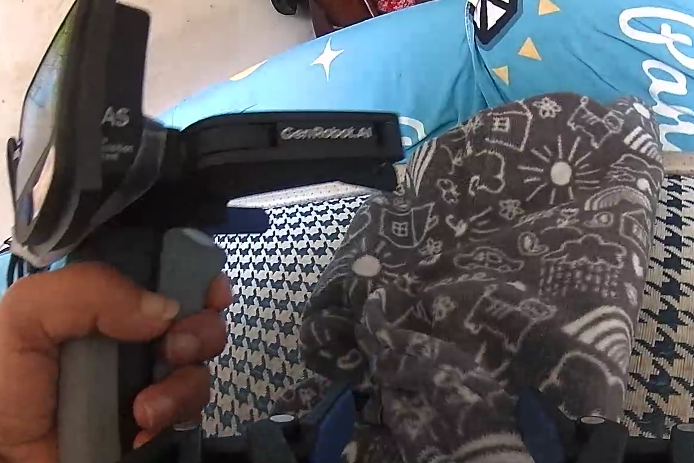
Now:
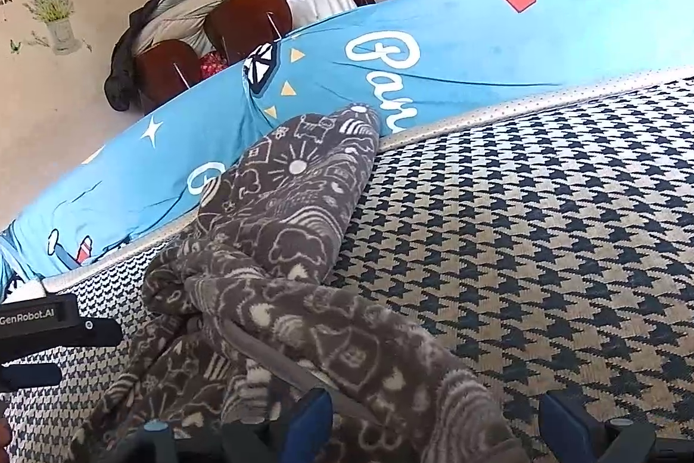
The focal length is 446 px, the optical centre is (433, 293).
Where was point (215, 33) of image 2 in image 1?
out of view
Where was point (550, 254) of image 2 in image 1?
out of view
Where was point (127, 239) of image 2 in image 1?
hidden
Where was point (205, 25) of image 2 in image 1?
out of view
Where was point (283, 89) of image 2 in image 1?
[523, 47]
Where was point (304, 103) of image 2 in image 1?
[551, 74]
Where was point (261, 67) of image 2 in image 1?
[494, 9]
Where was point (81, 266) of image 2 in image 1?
hidden
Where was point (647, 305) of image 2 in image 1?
out of view
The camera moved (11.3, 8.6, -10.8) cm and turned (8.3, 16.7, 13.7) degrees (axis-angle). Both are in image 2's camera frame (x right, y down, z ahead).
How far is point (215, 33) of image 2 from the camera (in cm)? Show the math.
In image 1: out of view, so can't triangulate
Depth by eye ≈ 142.0 cm
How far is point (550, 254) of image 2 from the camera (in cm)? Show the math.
In image 1: out of view, so can't triangulate
Depth by eye ≈ 27.2 cm
